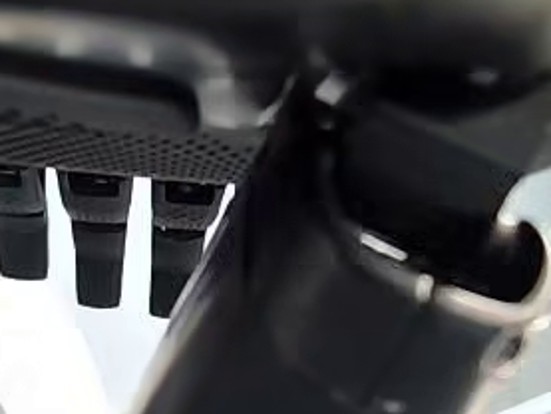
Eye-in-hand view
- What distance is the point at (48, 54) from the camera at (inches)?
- Roughly 2.0 in.
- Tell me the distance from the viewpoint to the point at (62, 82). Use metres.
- Roughly 0.053 m.
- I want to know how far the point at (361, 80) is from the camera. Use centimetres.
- Roughly 5.4 cm.
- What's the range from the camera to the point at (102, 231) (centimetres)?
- Roughly 15.3 cm.
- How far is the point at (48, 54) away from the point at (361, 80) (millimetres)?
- Roughly 26 mm.
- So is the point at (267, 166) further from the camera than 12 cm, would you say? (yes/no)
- No.
